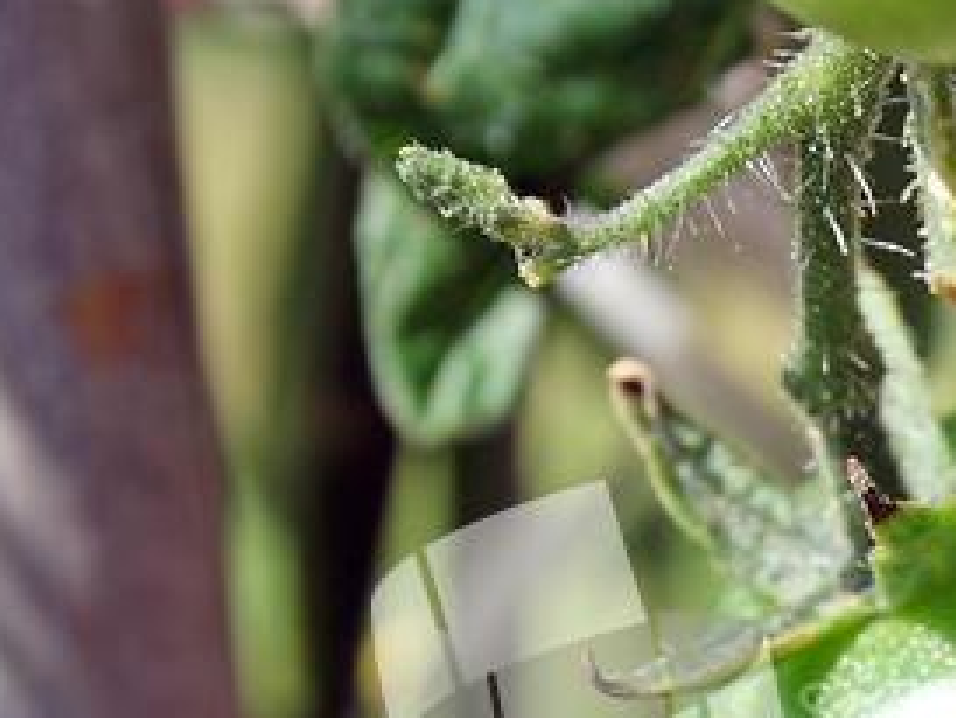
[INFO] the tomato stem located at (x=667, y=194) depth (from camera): 5.5 in.
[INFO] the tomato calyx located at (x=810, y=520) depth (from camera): 7.2 in.
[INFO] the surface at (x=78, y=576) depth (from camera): 7.8 in.
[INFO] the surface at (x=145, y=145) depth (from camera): 7.6 in.
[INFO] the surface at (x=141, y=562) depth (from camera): 7.9 in.
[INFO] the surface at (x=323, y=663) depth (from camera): 11.8 in.
